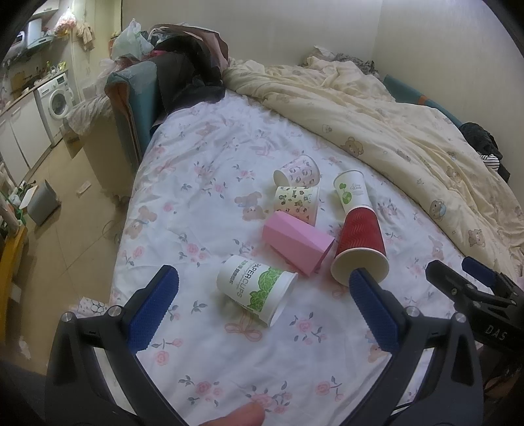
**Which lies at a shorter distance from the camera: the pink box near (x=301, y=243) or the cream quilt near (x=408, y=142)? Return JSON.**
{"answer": "pink box"}

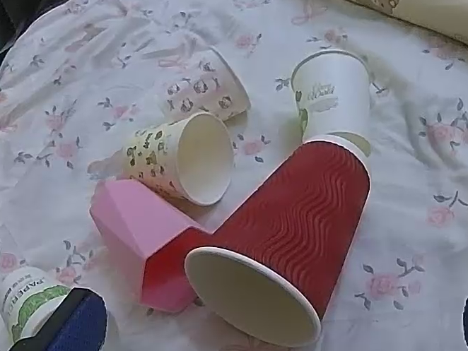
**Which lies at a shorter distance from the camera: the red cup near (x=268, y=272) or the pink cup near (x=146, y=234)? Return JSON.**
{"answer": "red cup"}

